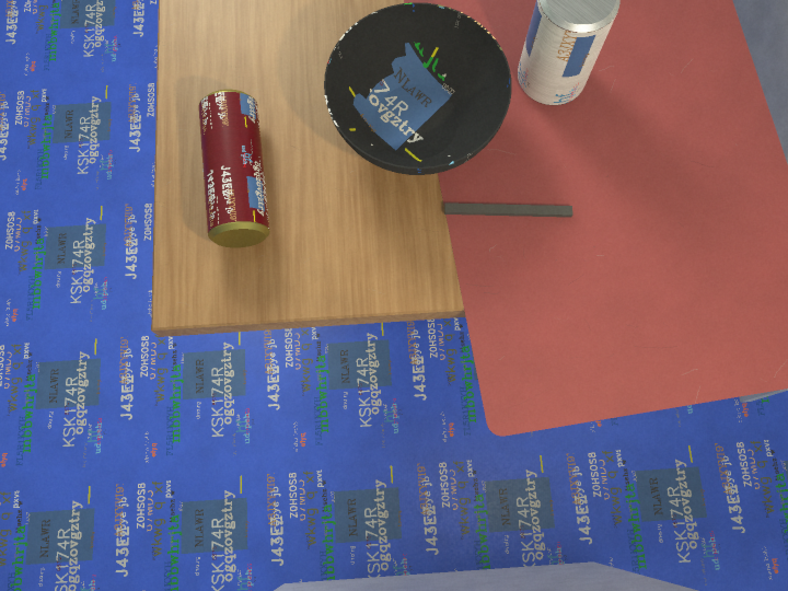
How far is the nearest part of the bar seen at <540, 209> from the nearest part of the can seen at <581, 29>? 10.3 cm
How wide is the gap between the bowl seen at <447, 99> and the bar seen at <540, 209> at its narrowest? 3.3 cm
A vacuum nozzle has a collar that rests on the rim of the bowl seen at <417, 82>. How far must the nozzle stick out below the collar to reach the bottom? 6.7 cm
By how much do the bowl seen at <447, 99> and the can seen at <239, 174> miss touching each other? 7.1 cm
